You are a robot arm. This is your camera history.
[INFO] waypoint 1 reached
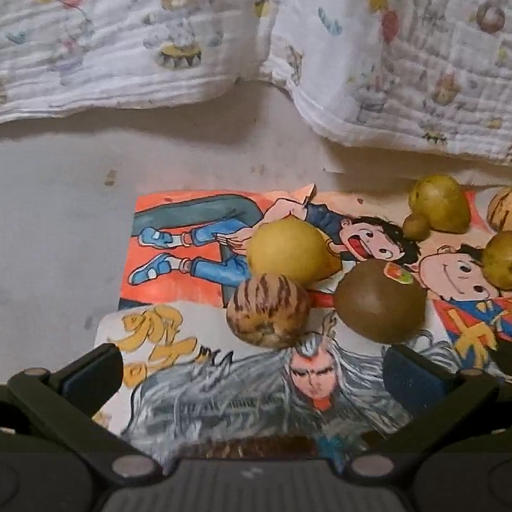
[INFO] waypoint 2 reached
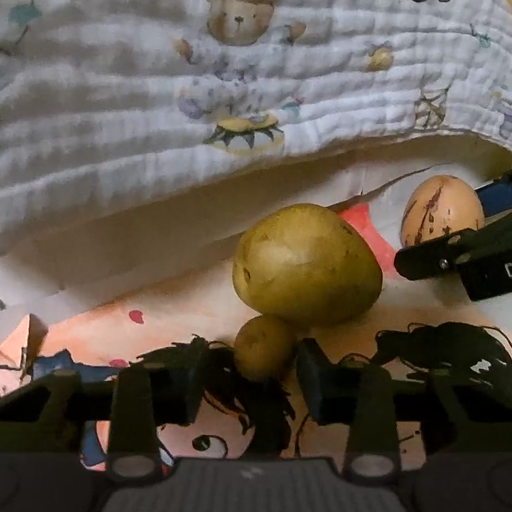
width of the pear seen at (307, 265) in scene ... 0.059 meters
